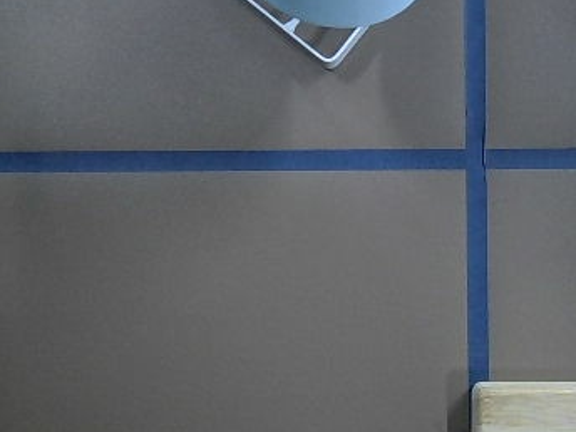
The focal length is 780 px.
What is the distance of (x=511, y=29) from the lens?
36.5 cm

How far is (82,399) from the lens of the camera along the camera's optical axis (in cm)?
37.4

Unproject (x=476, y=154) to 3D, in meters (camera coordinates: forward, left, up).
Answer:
(0.364, -0.089, 0.029)

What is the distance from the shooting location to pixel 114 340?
37.4 centimetres

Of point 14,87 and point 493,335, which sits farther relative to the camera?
point 14,87

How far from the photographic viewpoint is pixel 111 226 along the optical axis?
1.237ft

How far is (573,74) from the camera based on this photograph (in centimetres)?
36.1

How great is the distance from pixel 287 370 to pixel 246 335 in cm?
2.5

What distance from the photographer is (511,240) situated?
1.179ft

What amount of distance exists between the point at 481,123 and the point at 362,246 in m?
0.082

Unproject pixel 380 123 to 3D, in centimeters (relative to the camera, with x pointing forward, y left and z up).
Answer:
(36.8, -4.4, 4.4)

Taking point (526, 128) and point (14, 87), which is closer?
point (526, 128)

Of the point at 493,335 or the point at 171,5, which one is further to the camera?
the point at 171,5

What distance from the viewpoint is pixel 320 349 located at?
36.5cm

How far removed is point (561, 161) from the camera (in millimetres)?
359

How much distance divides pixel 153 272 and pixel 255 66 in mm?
108

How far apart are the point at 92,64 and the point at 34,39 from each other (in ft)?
0.099

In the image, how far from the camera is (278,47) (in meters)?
0.375

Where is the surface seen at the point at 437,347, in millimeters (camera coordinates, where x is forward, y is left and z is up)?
(360, -70, -62)

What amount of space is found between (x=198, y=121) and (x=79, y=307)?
10.3cm

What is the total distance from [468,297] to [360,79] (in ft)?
0.377
